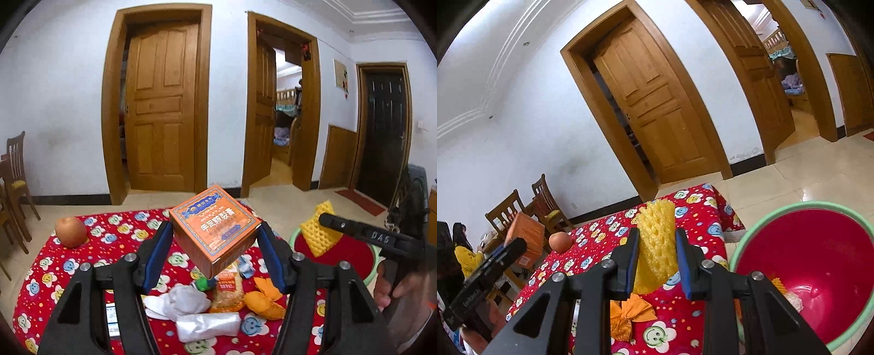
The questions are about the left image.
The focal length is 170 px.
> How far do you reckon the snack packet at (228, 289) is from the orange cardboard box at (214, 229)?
15.0cm
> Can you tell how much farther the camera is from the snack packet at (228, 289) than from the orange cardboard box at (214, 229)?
9.3cm
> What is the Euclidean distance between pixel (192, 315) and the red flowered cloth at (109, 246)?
22.7cm
